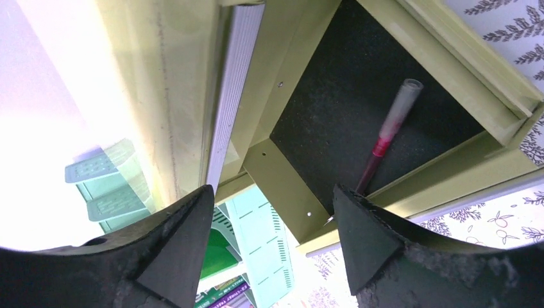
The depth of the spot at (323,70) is 235 mm.
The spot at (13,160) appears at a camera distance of 454 mm.
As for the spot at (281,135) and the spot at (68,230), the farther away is the spot at (68,230).
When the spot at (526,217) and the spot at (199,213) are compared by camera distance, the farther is the spot at (526,217).
